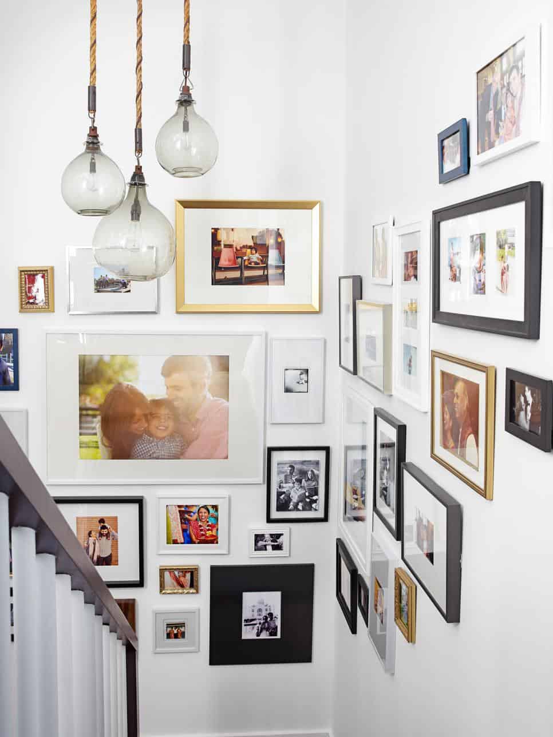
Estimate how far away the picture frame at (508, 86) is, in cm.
104.5
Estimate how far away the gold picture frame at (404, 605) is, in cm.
165.5
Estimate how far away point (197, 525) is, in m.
2.604
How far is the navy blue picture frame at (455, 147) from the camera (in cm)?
124.1
